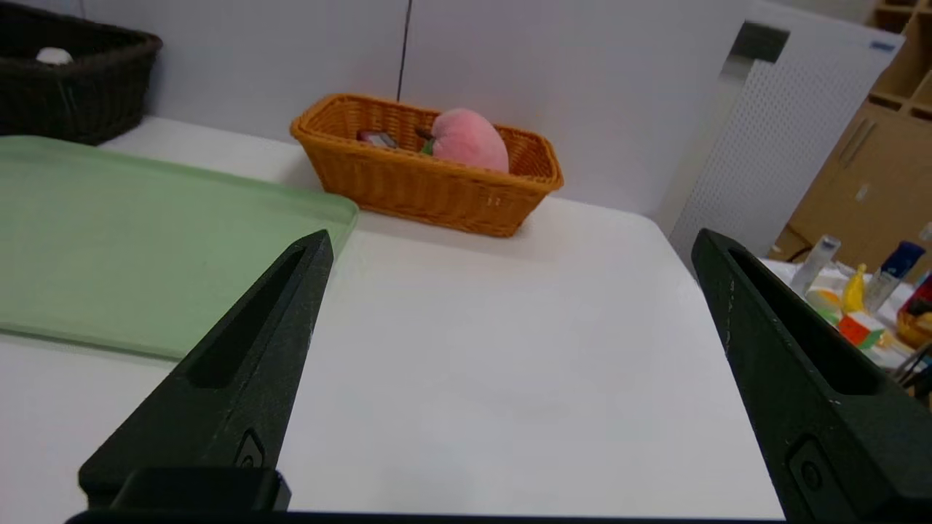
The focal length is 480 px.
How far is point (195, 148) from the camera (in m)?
0.598
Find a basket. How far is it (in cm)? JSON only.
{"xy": [412, 186], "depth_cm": 50.8}
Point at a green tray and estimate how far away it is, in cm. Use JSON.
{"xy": [140, 239], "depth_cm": 40.7}
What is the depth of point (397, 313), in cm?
39.9
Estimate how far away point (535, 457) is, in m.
0.298
